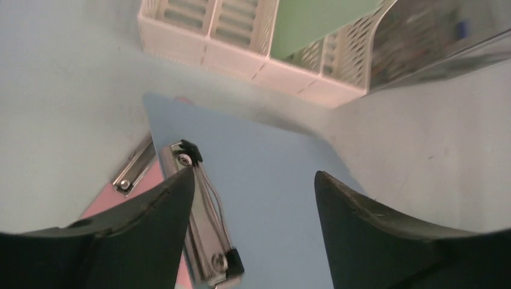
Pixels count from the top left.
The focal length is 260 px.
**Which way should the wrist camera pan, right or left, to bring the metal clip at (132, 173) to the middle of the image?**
Left

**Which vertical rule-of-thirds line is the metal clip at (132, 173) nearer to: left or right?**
Left

